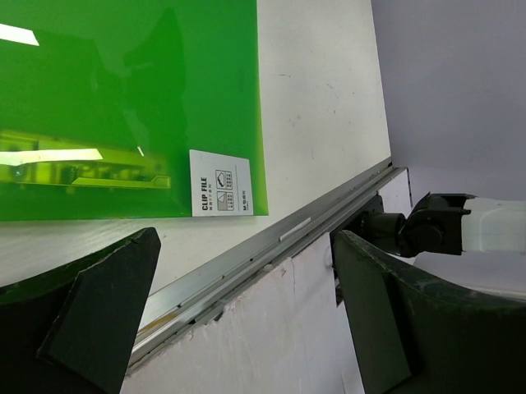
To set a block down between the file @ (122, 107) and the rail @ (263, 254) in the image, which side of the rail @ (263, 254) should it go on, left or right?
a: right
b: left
b
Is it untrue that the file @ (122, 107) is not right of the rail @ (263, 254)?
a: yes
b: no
b
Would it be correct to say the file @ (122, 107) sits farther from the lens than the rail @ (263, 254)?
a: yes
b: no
b
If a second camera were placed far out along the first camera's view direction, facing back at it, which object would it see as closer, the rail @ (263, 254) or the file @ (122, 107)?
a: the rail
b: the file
a
